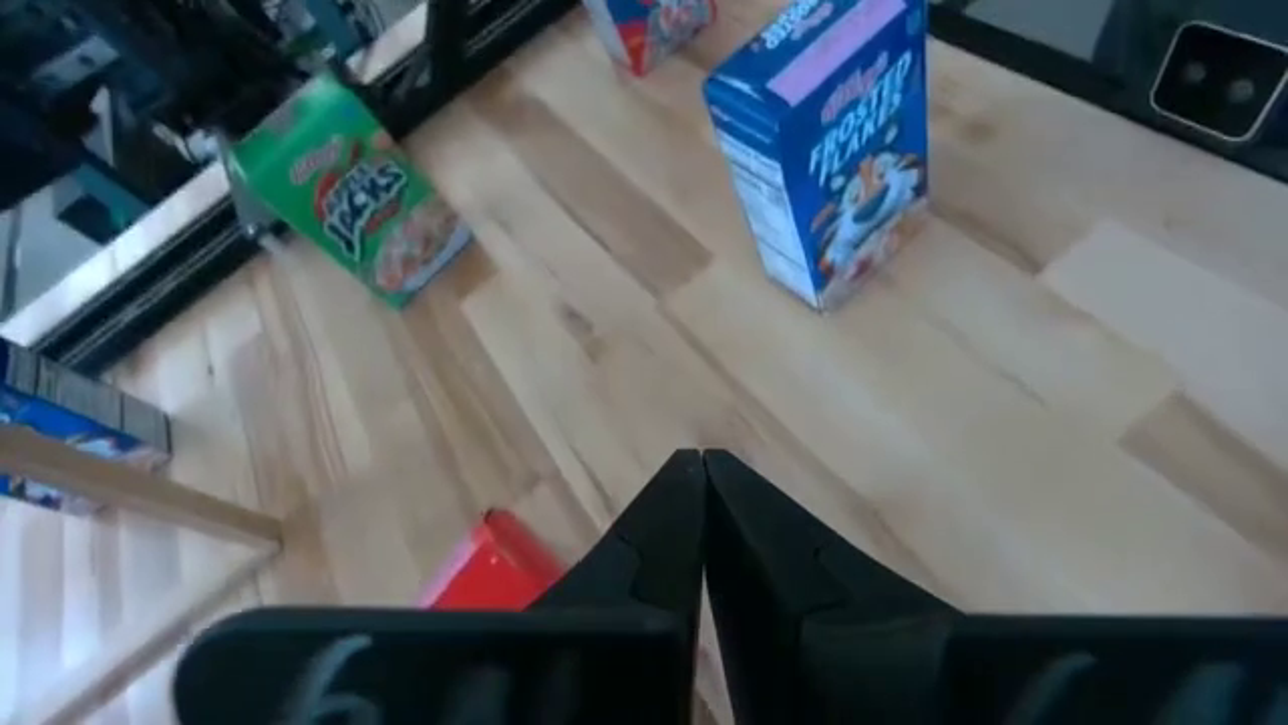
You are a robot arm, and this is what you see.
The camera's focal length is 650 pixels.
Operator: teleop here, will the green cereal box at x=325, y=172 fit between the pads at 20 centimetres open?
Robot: Yes.
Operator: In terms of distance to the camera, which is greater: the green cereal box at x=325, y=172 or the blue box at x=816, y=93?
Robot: The green cereal box.
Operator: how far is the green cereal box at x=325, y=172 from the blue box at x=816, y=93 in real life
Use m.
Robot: 0.27 metres.
